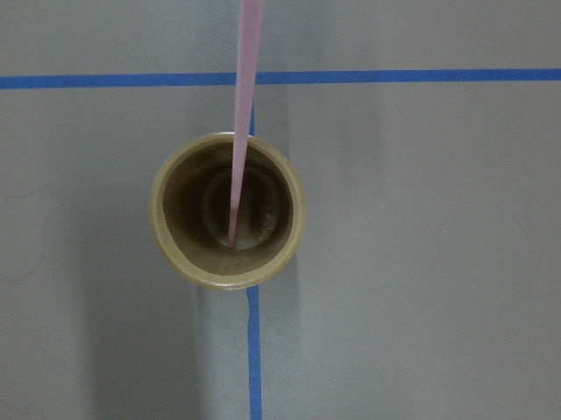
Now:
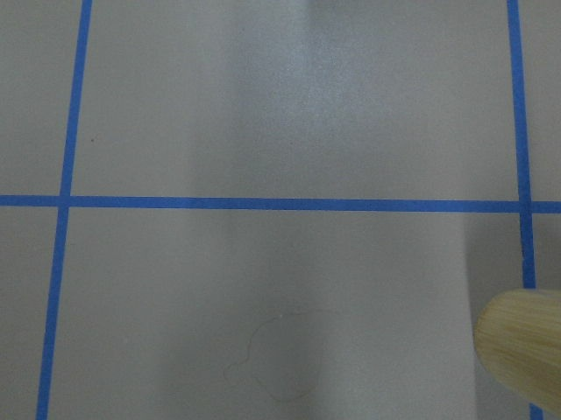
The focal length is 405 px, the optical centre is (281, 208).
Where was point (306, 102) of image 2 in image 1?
out of view
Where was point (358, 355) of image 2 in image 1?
[81, 232]
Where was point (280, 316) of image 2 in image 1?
out of view
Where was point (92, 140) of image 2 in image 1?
out of view
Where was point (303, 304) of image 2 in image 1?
[22, 186]
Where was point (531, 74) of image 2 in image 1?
out of view
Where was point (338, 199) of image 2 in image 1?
[53, 76]
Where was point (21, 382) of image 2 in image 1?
out of view
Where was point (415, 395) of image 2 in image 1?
[138, 266]
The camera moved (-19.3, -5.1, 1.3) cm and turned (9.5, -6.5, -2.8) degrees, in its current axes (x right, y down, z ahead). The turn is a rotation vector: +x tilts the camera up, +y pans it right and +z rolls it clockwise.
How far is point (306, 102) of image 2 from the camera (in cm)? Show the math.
In image 1: out of view, so can't triangulate
Depth: about 36.4 cm
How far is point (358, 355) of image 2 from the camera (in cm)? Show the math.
In image 1: (81, 232)
Lens distortion: small
Corrected for the turn = (81, 232) rotated by (-9.5, 6.5, 2.8) degrees = (129, 289)
Disparity in x = 129 - 358 = -229 px
Pixels from centre = 129 - 281 = -152 px
Depth = (focal length * move right - pixels from centre * move ahead) / disparity = (405 * (-19.3) - (-152) * 1.3) / (-229) = (-7816.5 - (-197.6)) / (-229) = -7618.9 / (-229) = 33.3 cm
